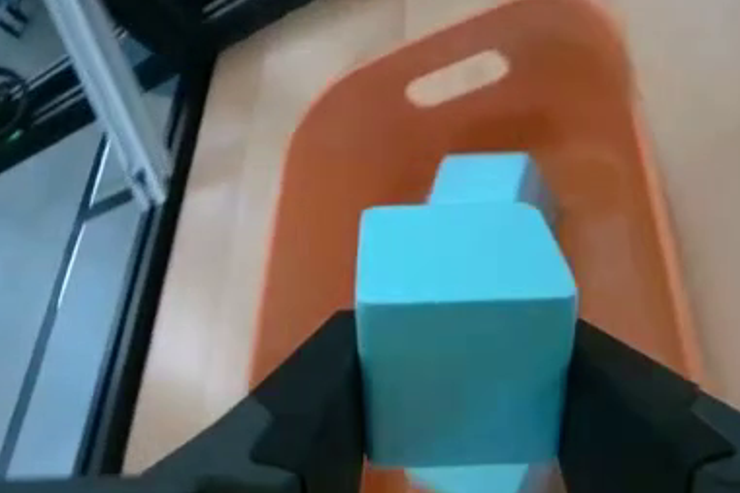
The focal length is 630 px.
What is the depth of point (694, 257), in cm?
16.9
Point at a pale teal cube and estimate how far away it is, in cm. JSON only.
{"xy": [467, 303], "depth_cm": 8.2}
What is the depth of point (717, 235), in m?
0.168
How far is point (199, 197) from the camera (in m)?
0.319
